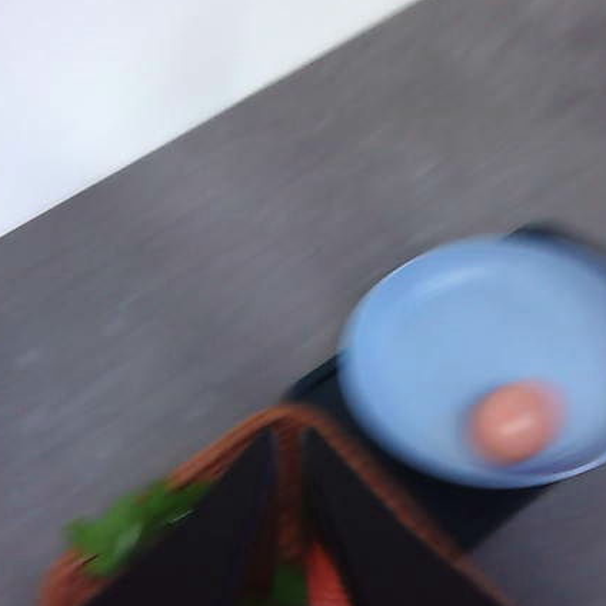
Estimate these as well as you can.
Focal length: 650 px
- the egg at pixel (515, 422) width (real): 0.065 m
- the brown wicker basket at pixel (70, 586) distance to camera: 0.372 m
